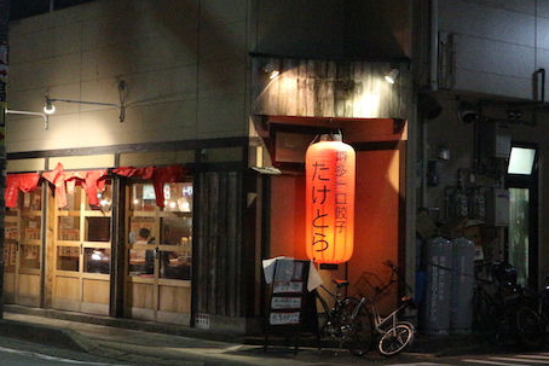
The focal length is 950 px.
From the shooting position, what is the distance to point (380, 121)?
16.2 meters

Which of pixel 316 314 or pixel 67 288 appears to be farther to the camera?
pixel 67 288

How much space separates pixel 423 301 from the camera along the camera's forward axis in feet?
53.1

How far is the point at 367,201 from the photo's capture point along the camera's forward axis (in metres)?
16.4

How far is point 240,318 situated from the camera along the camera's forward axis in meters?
15.8

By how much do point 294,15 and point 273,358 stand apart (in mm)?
5814

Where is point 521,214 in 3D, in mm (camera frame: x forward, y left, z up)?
(19236, -5018, -638)

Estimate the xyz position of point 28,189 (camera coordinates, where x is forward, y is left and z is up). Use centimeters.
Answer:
(1990, 509, -12)

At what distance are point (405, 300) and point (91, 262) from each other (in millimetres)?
6900

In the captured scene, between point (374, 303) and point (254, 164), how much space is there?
3.02 m

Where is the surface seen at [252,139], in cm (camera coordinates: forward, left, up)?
(1566, 37, 71)

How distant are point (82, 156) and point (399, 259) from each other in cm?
695

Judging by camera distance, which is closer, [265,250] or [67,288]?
[265,250]

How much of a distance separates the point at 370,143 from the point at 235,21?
10.2 feet

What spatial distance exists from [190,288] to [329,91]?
14.0 feet

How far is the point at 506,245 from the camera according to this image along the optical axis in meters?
18.8

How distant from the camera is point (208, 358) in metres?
13.8

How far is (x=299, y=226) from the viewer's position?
16.4 m

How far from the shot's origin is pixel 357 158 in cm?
1659

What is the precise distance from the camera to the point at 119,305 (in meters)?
18.1
